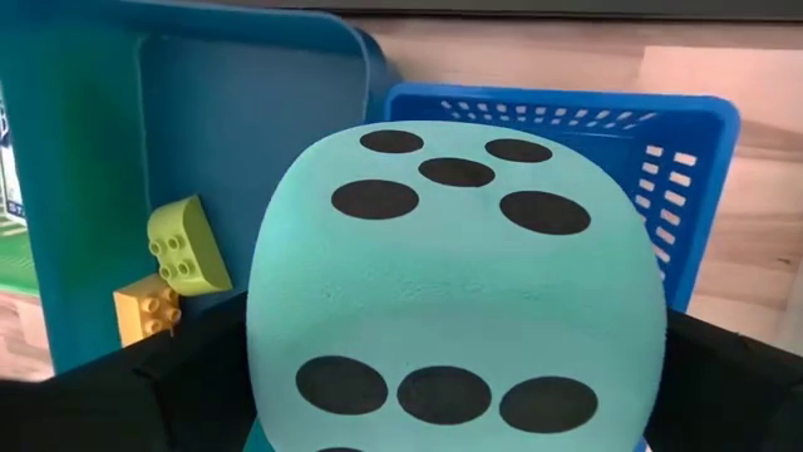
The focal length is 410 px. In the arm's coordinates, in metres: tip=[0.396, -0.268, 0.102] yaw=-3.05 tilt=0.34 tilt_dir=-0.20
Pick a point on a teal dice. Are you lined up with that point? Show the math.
Teal dice: at (458, 314)
Going straight down, the gripper lands at: (441, 296)
Offset right in the picture: about 0.011 m
Offset up in the picture: about 0.014 m (measured in the arm's xy plane; from this camera angle, the point appears below the landing spot)
Picture right, in the arm's axes = (cos(yaw), sin(yaw)) = (cos(-3.05), sin(-3.05)) = (-0.996, -0.091)
Picture up, in the arm's axes = (-sin(yaw), cos(yaw)) = (0.091, -0.996)
Move = offset right * picture right + offset up * picture up = 0.011 * (-0.996, -0.091) + 0.014 * (0.091, -0.996) = (-0.010, -0.015) m
Target = tip + move = (0.396, -0.268) + (-0.010, -0.015) = (0.386, -0.283) m
Length of the move = sqrt((-0.010)^2 + (-0.015)^2) = 0.018 m
Lined up (within 0.02 m)? 0.018 < 0.02, so yes
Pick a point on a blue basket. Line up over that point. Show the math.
Blue basket: at (659, 138)
Going straight down, the gripper lands at: (441, 296)
Offset right in the picture: about 0.064 m
Offset up in the picture: about 0.039 m
Picture right, in the arm's axes = (cos(yaw), sin(yaw)) = (cos(-3.05), sin(-3.05)) = (-0.996, -0.091)
Picture up, in the arm's axes = (-sin(yaw), cos(yaw)) = (0.091, -0.996)
Move = offset right * picture right + offset up * picture up = 0.064 * (-0.996, -0.091) + 0.039 * (0.091, -0.996) = (-0.060, -0.045) m
Target = tip + move = (0.396, -0.268) + (-0.060, -0.045) = (0.336, -0.313) m
Length of the move = sqrt((-0.060)^2 + (-0.045)^2) = 0.075 m
Lined up before the move (within 0.02 m)? 0.075 >= 0.02, so no
